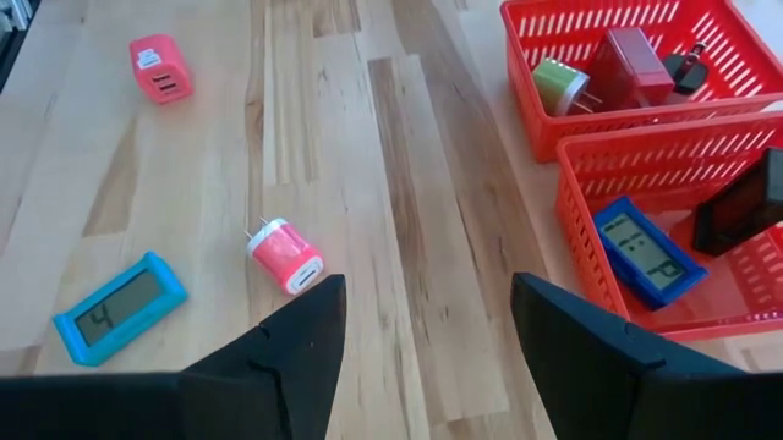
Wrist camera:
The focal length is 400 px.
To reach the pale pink plug adapter, the teal LCD clock would have to move horizontally in the image, toward the right.
The pale pink plug adapter is the target; the vertical direction the red-pink charger cube at (160,67) needs to travel in the image is down.
Which way the red-pink charger cube at (160,67) moves to reach the pale pink plug adapter, left or right in the image: right.
The vertical direction in the image that takes the gripper toward the teal LCD clock is down.
